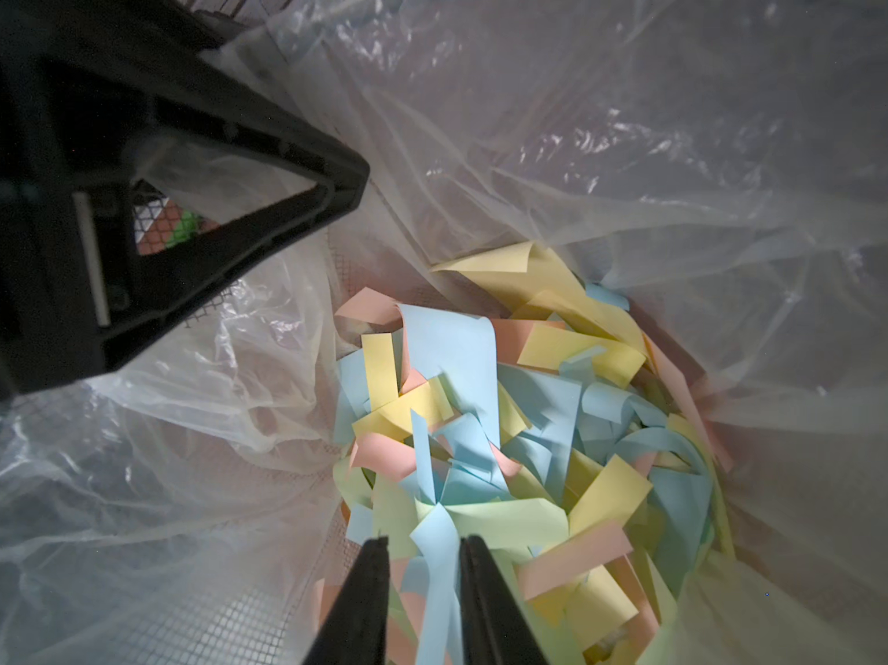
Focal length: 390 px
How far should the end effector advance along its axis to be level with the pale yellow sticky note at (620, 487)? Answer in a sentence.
Along the gripper's pointing direction, the pale yellow sticky note at (620, 487) lies ahead of the fingertips by 4.3 centimetres.
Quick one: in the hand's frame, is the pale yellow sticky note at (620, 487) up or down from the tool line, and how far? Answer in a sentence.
The gripper's vertical error to the pale yellow sticky note at (620, 487), expressed in its own frame, is 2.0 centimetres down.
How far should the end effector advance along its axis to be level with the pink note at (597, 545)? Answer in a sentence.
Along the gripper's pointing direction, the pink note at (597, 545) lies ahead of the fingertips by 3.0 centimetres.
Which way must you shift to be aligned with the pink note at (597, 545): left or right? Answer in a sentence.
Relative to my fingers, the pink note at (597, 545) is on my right.
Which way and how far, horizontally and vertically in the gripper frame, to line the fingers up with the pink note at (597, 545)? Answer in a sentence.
To line the gripper up with the pink note at (597, 545) in its own frame, it should move 5.9 centimetres right and 3.3 centimetres down.
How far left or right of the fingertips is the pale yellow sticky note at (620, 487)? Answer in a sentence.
The left-right offset of the pale yellow sticky note at (620, 487) with respect to the end effector is 7.0 centimetres right.
